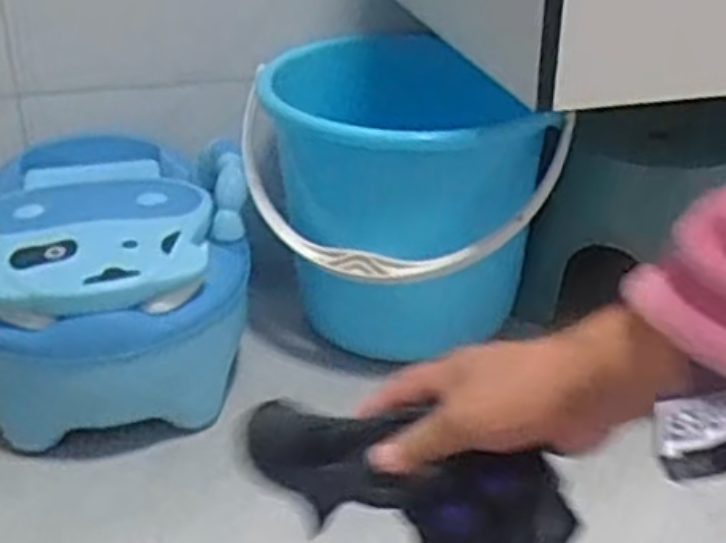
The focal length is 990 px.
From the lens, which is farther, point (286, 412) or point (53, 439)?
point (53, 439)

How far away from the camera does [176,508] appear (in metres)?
0.932

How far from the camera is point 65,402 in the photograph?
0.968 metres

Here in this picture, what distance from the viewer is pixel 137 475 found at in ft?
3.195

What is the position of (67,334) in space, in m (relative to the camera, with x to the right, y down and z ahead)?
(-0.271, 0.059, 0.928)

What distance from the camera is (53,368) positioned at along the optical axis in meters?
0.941

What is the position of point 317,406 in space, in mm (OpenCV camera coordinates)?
(-49, 148, 1092)

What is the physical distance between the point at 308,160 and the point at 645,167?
0.365 meters

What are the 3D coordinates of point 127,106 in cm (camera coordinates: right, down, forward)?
(-30.0, -21.1, 129.3)

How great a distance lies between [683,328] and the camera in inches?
16.08

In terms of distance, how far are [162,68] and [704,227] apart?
3.871 ft

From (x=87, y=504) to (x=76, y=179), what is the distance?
36.5cm

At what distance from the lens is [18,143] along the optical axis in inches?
48.20

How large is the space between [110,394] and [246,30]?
0.694 m

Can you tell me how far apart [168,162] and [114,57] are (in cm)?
33.0

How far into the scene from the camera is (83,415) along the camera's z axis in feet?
3.212

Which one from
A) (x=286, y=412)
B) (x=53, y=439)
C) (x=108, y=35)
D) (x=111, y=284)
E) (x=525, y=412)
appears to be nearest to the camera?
(x=525, y=412)

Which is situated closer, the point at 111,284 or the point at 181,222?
the point at 111,284

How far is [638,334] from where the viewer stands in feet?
1.363

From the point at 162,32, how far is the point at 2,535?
2.536ft

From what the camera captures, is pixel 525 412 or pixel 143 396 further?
pixel 143 396

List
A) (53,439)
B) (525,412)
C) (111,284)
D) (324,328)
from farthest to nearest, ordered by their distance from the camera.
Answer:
(324,328) > (53,439) > (111,284) > (525,412)

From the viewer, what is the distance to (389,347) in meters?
1.143
